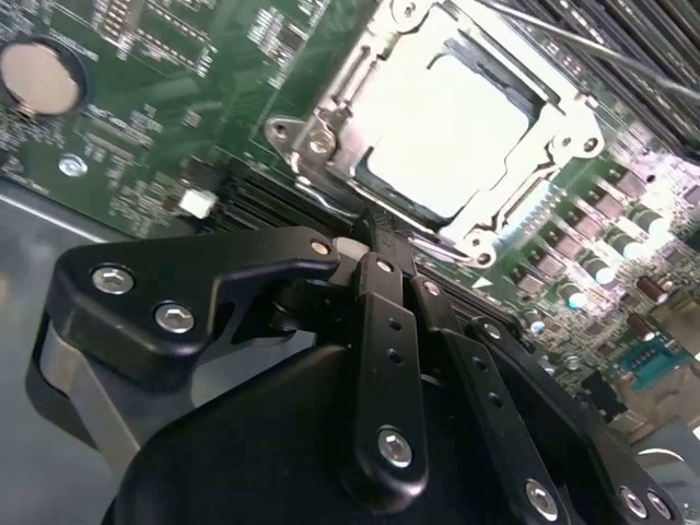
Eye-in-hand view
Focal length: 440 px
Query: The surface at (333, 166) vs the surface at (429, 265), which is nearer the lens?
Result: The surface at (333, 166)
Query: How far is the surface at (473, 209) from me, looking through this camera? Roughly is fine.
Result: Approx. 16 cm
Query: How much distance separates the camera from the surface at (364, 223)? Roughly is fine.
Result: Approx. 15 cm
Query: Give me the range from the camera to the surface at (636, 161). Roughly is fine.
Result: Approx. 16 cm
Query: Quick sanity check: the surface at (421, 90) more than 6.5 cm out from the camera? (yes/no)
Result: Yes
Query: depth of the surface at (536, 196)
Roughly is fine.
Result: Approx. 16 cm
